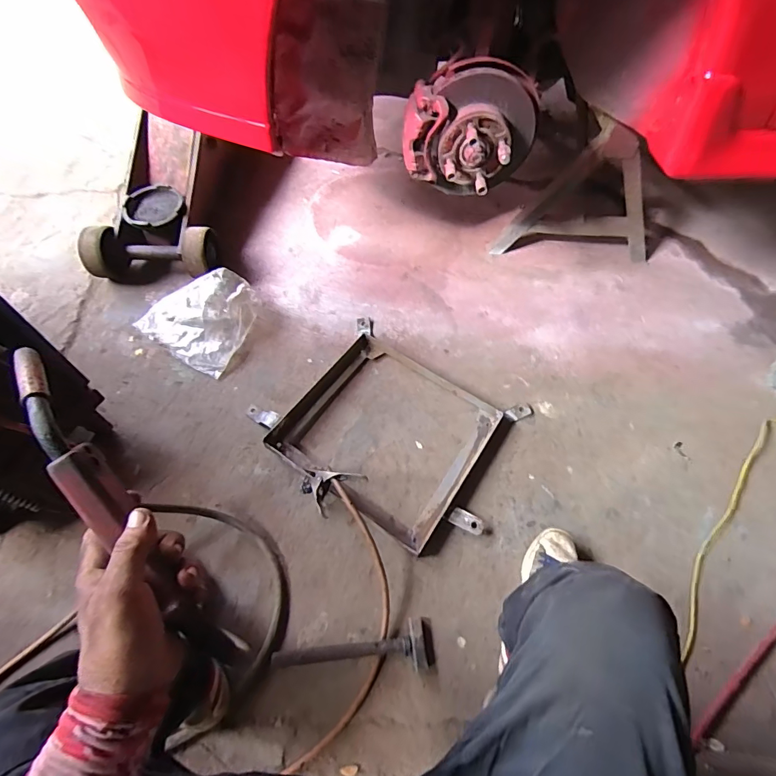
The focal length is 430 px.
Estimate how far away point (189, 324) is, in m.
1.042
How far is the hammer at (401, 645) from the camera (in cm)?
72.6
